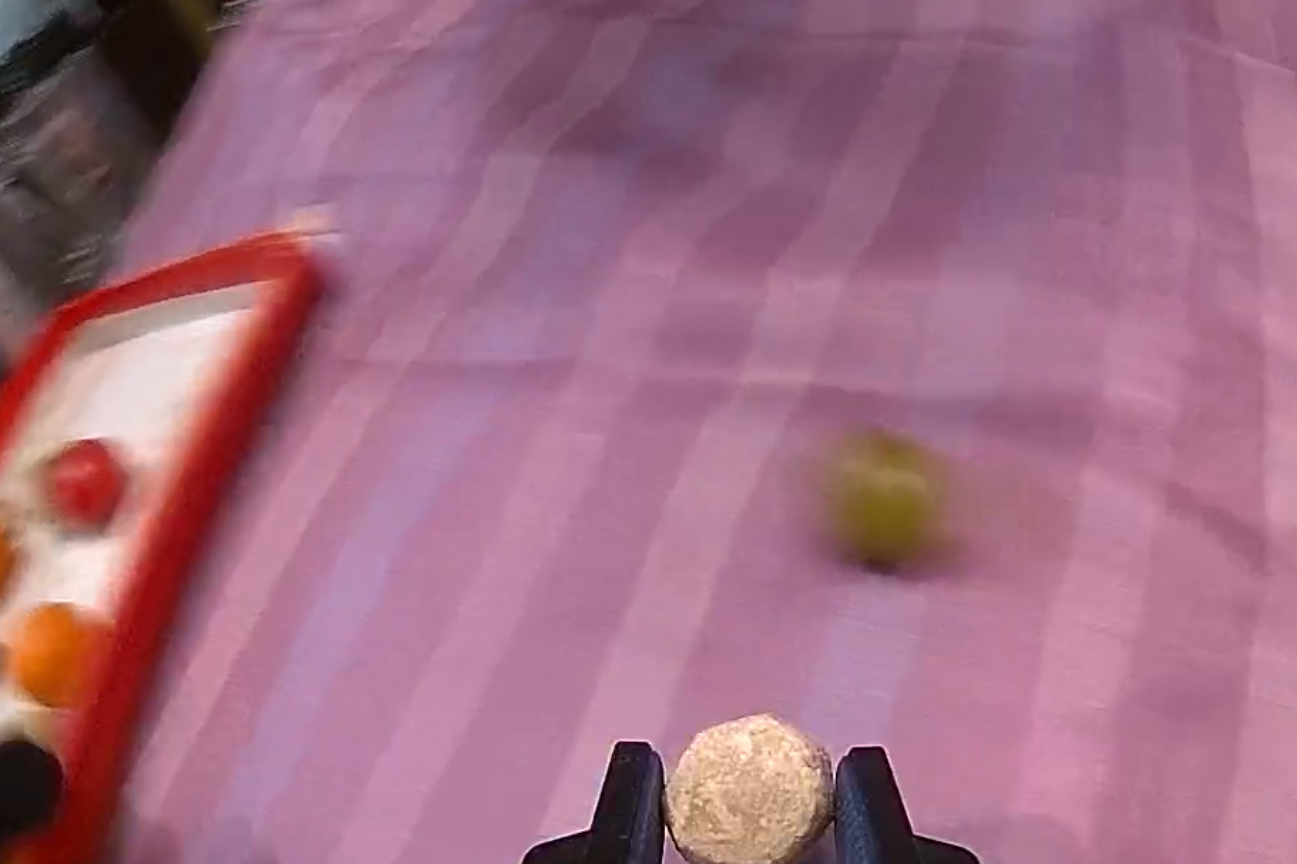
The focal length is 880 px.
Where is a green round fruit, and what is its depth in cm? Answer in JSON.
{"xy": [876, 491], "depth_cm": 16.6}
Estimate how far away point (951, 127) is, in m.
0.250
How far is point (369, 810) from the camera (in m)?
0.180
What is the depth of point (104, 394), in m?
0.319
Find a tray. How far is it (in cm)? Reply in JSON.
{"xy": [241, 272], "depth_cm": 29.4}
